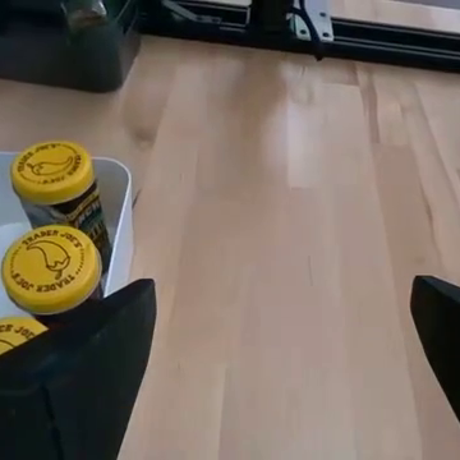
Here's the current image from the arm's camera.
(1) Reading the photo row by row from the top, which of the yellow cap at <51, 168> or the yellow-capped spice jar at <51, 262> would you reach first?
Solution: The yellow cap.
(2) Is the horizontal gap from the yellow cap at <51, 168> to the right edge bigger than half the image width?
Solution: Yes.
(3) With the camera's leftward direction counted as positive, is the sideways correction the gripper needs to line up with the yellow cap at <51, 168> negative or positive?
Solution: Positive.
